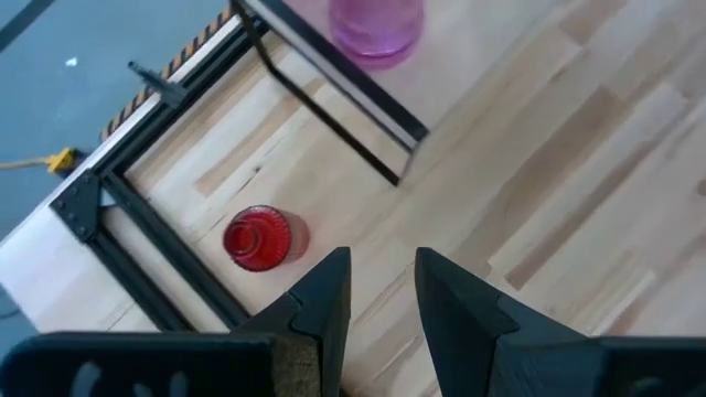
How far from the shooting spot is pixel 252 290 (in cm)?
39.0

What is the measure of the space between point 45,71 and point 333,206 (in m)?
1.590

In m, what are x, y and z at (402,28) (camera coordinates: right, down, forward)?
(0.029, -0.108, 0.221)

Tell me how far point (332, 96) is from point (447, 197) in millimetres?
173

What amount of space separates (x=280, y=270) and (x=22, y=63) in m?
1.660

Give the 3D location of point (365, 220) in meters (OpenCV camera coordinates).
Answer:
(0.011, 0.020, 0.392)

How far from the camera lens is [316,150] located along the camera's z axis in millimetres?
403

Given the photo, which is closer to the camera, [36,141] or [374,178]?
[374,178]

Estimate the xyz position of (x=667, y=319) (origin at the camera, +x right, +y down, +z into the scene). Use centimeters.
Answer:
(32.0, 12.1, 36.2)

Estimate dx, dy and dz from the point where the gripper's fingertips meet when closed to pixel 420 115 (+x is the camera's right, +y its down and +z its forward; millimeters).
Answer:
(36, -79, 140)

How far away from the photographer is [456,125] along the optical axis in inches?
15.62

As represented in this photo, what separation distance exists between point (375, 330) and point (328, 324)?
0.337 meters

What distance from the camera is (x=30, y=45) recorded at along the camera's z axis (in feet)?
4.496

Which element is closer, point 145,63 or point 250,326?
point 250,326

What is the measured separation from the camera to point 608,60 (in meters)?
0.394

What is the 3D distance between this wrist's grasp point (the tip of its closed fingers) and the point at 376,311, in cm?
28.8

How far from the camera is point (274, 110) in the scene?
0.411 metres

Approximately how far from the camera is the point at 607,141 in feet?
1.262

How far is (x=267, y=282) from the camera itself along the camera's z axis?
0.390m

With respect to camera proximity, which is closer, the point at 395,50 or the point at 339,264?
the point at 339,264

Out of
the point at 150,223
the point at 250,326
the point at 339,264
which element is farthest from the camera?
the point at 150,223

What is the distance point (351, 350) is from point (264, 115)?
0.912ft

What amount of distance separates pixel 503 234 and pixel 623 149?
0.161m

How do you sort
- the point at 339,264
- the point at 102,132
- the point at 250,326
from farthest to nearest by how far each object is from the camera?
the point at 102,132
the point at 339,264
the point at 250,326

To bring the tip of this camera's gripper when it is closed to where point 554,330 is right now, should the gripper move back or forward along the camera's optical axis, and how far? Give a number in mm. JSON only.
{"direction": "back", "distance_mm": 49}

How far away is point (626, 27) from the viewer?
39.6 cm

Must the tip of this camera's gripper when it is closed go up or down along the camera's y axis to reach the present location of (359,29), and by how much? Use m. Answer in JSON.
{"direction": "up", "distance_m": 0.124}
